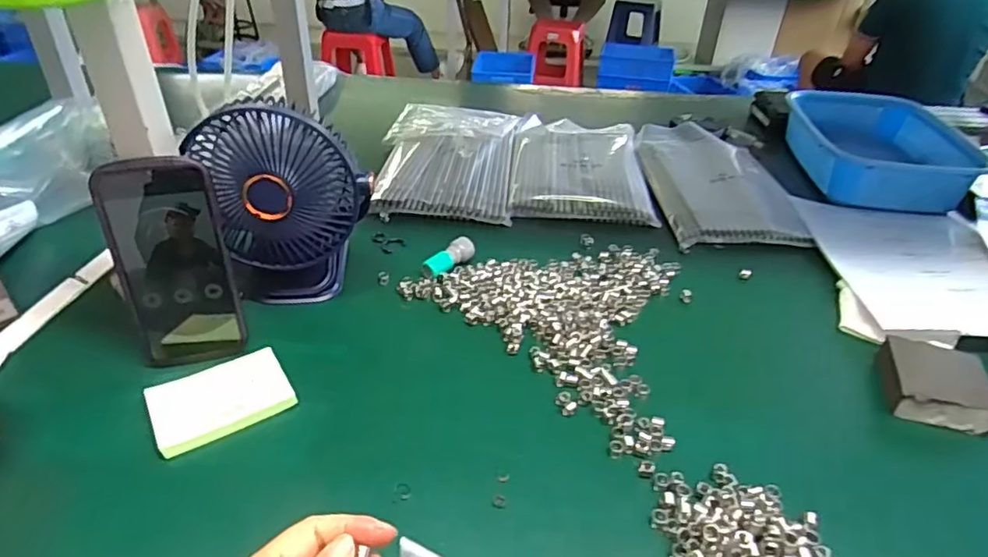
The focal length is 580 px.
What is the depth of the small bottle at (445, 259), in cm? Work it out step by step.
Endpoints: (425, 276), (473, 242)
Actual size ≈ 6.1 cm
Apparent size = √((473 - 425)² + (276 - 242)²) = 59 px
Depth = focal length × actual size / apparent size = 580 × 6.1 / 59 = 60.0 cm
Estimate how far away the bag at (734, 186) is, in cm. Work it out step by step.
Endpoints: (642, 127), (812, 246)
Actual size ≈ 28.5 cm
Apparent size = √((812 - 642)² + (246 - 127)²) = 208 px
Depth = focal length × actual size / apparent size = 580 × 28.5 / 208 = 79.5 cm
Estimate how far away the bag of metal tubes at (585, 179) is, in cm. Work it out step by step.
Endpoints: (509, 187), (650, 196)
Actual size ≈ 20.2 cm
Apparent size = √((650 - 509)² + (196 - 187)²) = 141 px
Depth = focal length × actual size / apparent size = 580 × 20.2 / 141 = 83.1 cm
